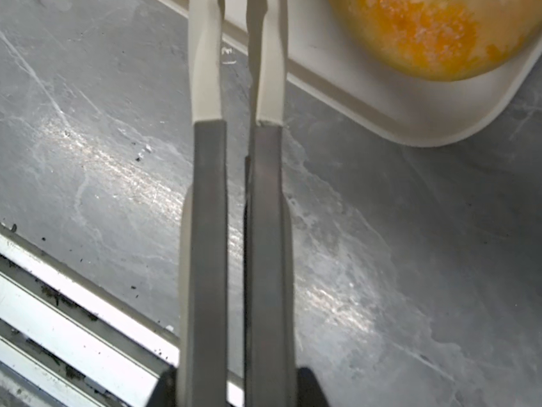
Q1. please estimate depth for point x=396, y=84
A1. Roughly 18 centimeters.

Q2. Which is nearest the camera out of point x=312, y=323 and point x=527, y=46?
A2. Point x=527, y=46.

Q3. What's the spatial distance between point x=396, y=84 and point x=527, y=46?
A3. Roughly 5 centimeters.

Q4. Distance of point x=493, y=377 relative to point x=500, y=175?
A4. Roughly 8 centimeters.

Q5. Say how far point x=74, y=135 is from point x=448, y=181.
A5. Roughly 17 centimeters.

Q6. Depth to point x=448, y=181, please.
A6. Roughly 19 centimeters.

